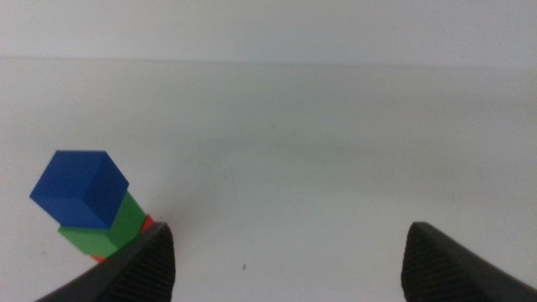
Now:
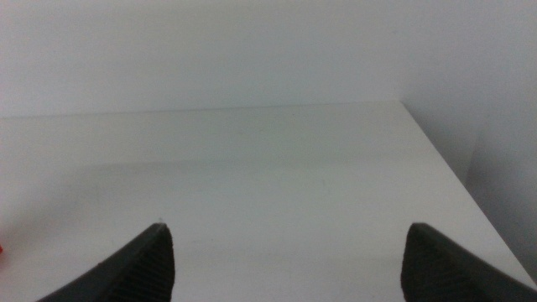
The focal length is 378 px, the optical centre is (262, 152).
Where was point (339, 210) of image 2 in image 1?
[471, 244]
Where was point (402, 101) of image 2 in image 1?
out of view
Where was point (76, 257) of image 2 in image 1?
[225, 257]
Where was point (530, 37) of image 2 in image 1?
out of view
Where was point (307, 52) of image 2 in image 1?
[457, 18]
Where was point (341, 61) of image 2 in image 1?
[497, 31]
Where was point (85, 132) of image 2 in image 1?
[210, 92]
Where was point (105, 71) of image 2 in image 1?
[227, 28]
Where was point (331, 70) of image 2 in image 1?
[483, 40]
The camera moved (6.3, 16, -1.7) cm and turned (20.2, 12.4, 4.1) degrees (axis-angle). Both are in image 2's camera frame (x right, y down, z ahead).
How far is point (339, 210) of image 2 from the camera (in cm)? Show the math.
In image 1: (471, 244)
Lens distortion: small
Without the rotation = (471, 244) rotated by (-20.2, -12.4, -4.1) degrees = (407, 373)
Shift in y = 373 - 210 = 163 px
Pixels from centre = 373 - 152 = 221 px
Depth = (focal length × move down - pixels from centre × move ahead) / shift = (378 × 16 - 221 × (-1.7)) / 163 = (6048 - (-375.7)) / 163 = 6423.7 / 163 = 39.4 cm
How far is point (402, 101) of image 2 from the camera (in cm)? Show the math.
In image 1: out of view, so can't triangulate
Estimated depth ≈ 63.5 cm
